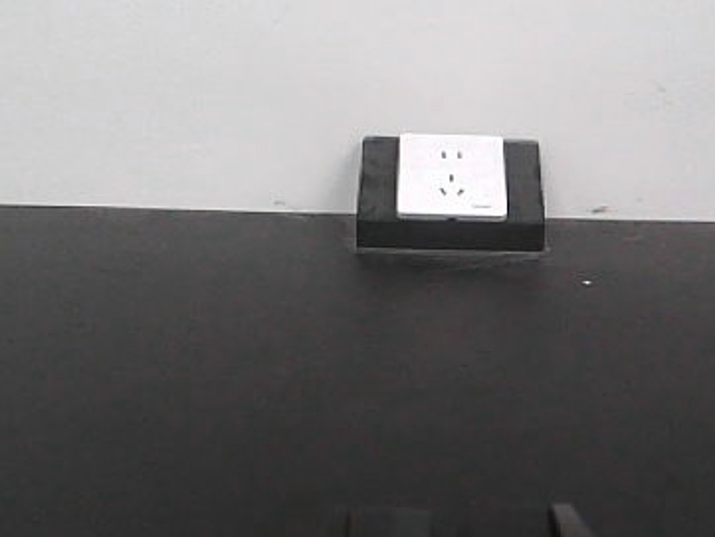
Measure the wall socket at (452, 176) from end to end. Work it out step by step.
Real span ≈ 8.5 cm
Endpoints: (397, 176), (504, 176)
Span in pixels = 504 − 397 = 107 px
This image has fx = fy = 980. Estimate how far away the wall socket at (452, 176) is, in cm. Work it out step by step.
Distance = focal length × real span / span in pixels = 980 × 8.5 / 107 = 77.9 cm
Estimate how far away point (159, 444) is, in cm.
48.1
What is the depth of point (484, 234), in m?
0.75
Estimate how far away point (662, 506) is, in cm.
44.7
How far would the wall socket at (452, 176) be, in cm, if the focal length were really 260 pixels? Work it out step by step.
Distance = focal length × real span / span in pixels = 260 × 8.5 / 107 = 20.7 cm
